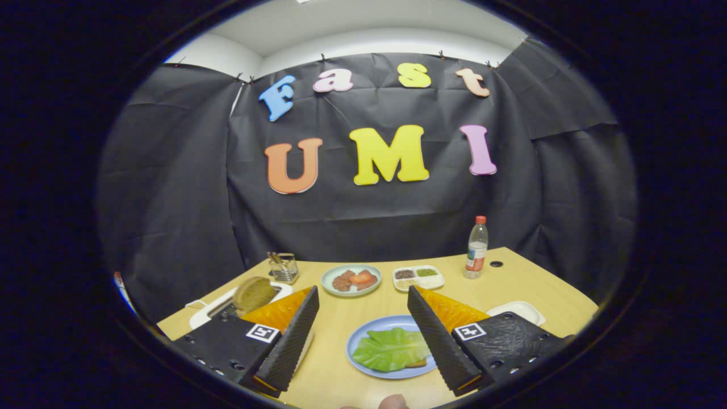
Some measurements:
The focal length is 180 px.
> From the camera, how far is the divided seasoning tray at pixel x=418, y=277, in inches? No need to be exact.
21
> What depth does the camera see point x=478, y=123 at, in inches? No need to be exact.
29
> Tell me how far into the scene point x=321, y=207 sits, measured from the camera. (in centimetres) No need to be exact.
85
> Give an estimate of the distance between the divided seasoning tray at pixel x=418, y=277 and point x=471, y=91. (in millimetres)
1141
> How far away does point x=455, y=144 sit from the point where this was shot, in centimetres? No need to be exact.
79
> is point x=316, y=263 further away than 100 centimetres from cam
No
